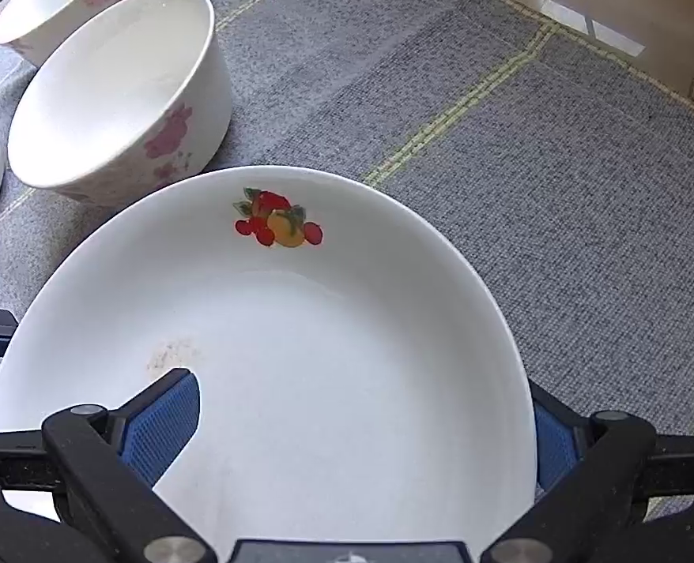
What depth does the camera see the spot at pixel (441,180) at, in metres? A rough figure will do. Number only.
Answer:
0.21
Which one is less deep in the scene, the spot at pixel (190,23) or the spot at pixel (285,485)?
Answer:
spot at pixel (285,485)
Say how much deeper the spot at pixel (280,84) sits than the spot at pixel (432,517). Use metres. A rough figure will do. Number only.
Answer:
0.13
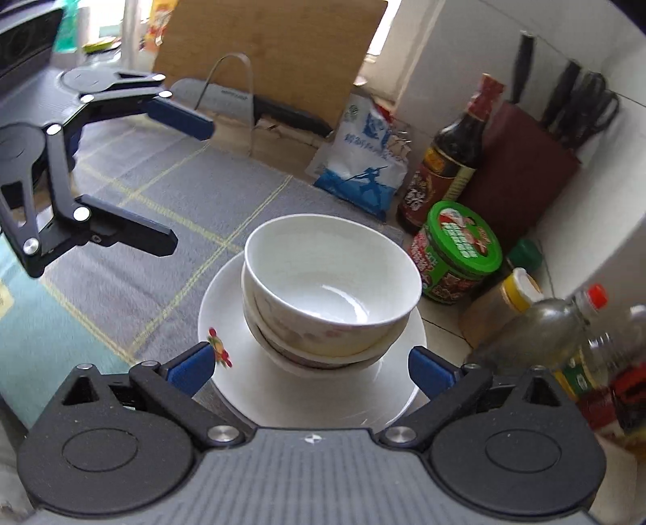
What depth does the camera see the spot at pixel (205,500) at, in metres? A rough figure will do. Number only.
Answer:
0.03
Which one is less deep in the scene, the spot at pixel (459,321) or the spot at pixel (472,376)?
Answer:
spot at pixel (472,376)
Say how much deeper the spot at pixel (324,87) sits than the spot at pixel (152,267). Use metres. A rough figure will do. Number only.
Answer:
0.10
